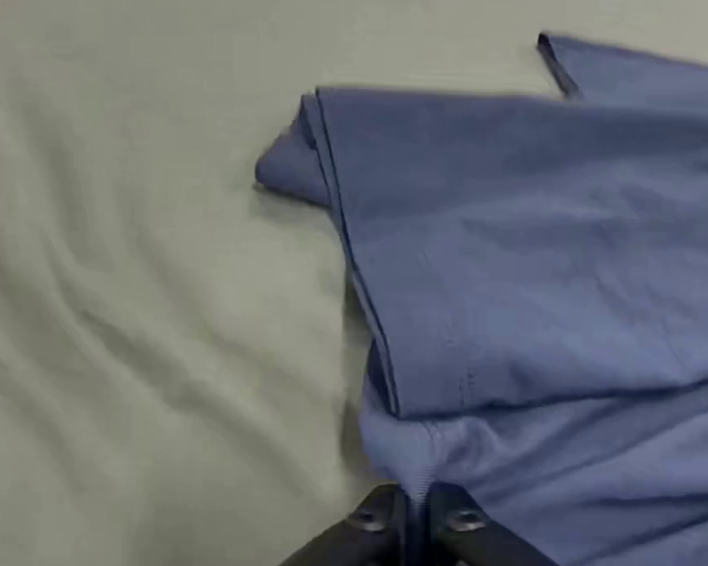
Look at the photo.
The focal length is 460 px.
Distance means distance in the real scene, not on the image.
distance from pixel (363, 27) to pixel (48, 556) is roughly 30.2 cm
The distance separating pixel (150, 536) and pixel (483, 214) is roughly 15.1 cm.
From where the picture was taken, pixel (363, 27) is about 25.9 cm away.
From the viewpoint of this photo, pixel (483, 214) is 15.8 cm away.
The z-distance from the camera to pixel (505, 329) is 13.0 cm.
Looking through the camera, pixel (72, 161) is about 20.4 cm away.
